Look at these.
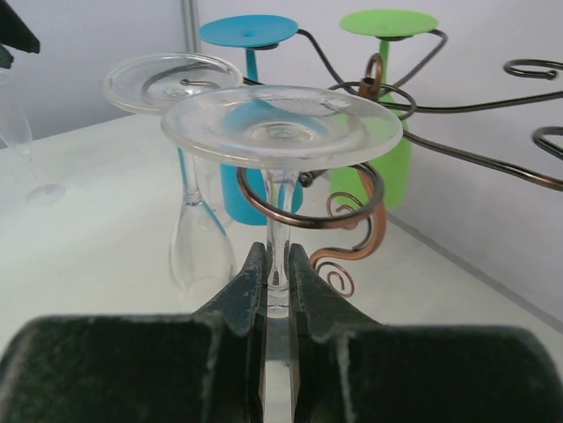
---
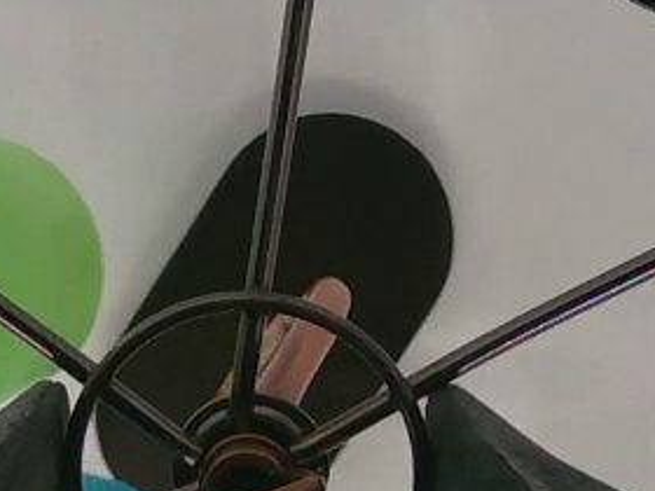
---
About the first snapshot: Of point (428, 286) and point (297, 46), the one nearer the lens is point (428, 286).
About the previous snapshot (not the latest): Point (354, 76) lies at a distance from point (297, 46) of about 14.6 cm.
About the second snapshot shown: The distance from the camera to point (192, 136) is 46.7 cm.
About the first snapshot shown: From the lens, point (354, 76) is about 58.4 cm away.
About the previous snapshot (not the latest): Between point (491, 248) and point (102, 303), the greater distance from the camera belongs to point (491, 248).
